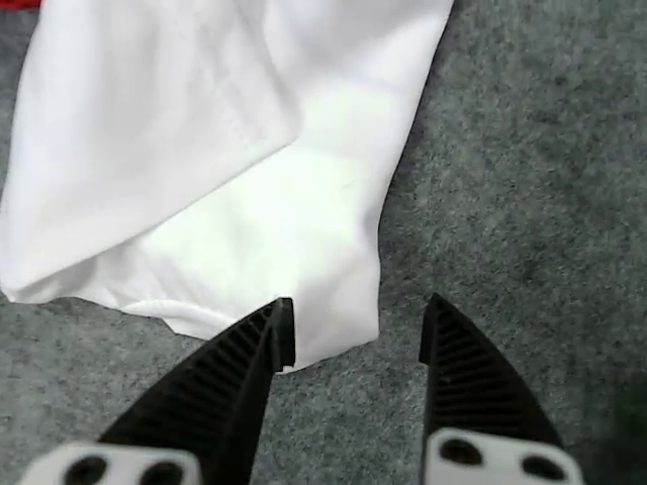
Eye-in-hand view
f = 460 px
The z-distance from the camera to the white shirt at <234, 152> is 0.152 m.
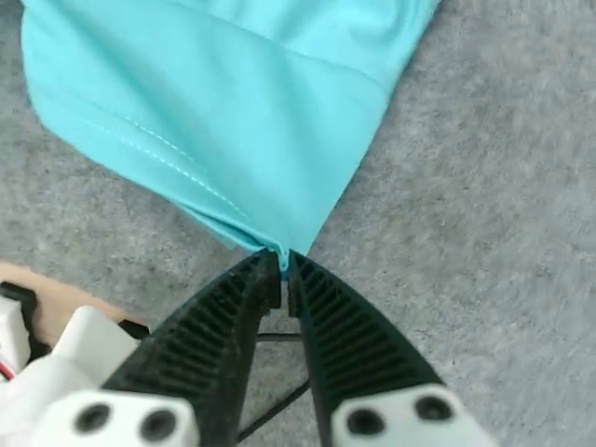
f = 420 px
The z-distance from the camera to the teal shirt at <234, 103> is 0.184 m.
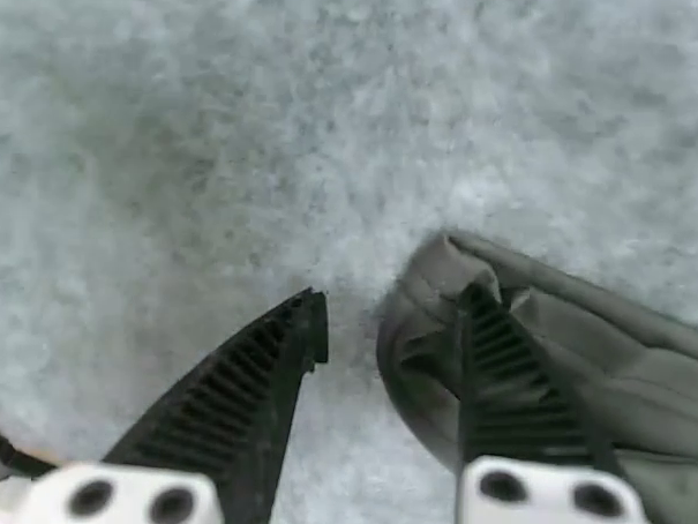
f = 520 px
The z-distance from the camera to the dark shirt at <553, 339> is 0.123 m.
